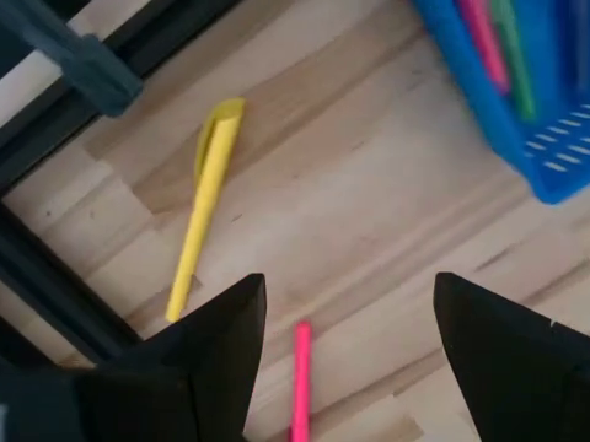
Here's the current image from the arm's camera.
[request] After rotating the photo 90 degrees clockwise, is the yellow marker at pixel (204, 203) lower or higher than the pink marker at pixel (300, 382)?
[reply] Higher.
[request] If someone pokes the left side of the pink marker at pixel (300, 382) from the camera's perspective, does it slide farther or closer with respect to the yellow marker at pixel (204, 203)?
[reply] Farther.
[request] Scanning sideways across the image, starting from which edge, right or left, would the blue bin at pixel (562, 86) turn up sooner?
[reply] Right.
